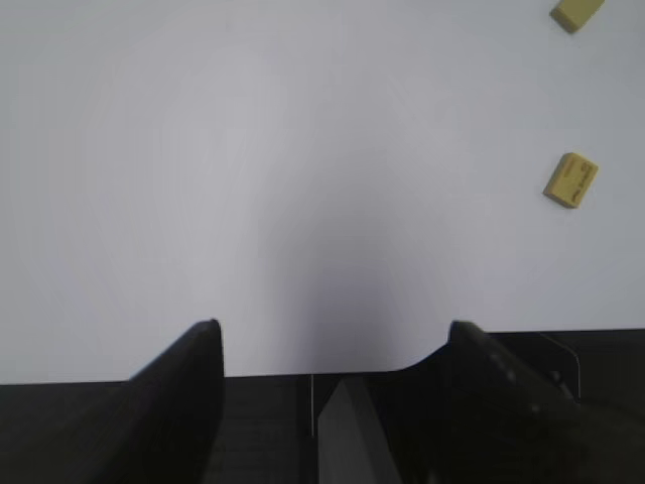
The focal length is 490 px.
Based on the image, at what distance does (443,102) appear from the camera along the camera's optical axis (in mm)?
334

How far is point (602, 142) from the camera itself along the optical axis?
341 mm

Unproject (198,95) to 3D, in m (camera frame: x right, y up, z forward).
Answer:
(-0.081, 0.083, 0.322)

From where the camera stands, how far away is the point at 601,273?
0.343 metres

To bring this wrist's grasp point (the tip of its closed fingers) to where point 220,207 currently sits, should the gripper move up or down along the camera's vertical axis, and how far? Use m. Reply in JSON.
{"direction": "up", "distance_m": 0.043}

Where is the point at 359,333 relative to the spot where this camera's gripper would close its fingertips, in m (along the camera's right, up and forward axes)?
(0.022, -0.041, 0.211)

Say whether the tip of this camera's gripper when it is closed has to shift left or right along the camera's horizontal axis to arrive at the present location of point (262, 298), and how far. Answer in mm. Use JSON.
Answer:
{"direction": "left", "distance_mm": 42}

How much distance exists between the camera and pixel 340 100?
329 millimetres

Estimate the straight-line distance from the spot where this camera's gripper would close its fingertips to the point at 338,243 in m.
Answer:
0.210

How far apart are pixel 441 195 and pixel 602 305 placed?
0.441 feet

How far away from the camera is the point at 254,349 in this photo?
12.87 inches

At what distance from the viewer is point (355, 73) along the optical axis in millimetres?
329

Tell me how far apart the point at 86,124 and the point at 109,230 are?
0.225ft

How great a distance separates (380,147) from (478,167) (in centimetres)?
6.8

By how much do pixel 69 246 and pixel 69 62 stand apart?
11.7 centimetres

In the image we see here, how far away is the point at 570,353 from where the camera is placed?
1.169 feet

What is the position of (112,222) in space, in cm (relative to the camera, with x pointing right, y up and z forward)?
(-13.5, 0.1, 31.9)

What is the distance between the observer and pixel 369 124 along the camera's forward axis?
33.0 centimetres

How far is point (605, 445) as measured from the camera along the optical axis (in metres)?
0.070

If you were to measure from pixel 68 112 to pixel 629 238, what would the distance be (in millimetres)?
381

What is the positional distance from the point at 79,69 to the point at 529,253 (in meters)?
0.318

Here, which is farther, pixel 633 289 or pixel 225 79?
pixel 633 289

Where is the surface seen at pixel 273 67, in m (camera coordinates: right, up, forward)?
(-0.032, 0.103, 0.326)
